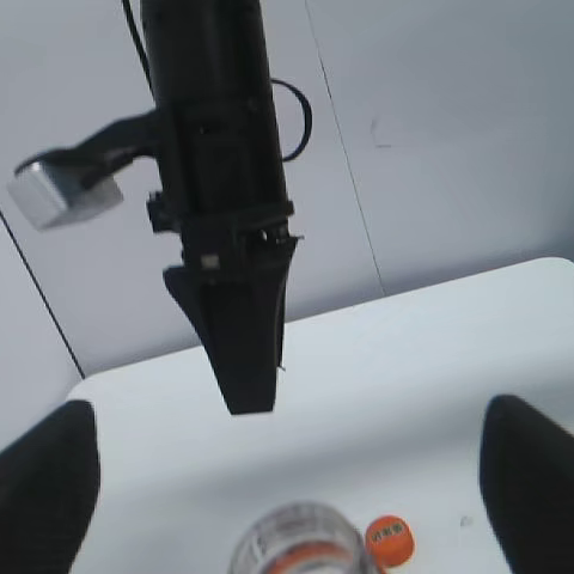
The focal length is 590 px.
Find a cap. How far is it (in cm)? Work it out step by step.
Position in the image: (386, 539)
Edge pixels: (370, 554), (411, 528)
Size in the image = √((411 − 370)² + (554 − 528)²) = 49 px
Actual size ≈ 2.9 cm
Distance from the camera = focal length × actual size ÷ size in the image = 590 × 2.9 ÷ 49 = 34.9 cm
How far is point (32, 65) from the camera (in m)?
0.591
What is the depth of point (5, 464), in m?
0.087
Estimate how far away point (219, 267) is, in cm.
24.9
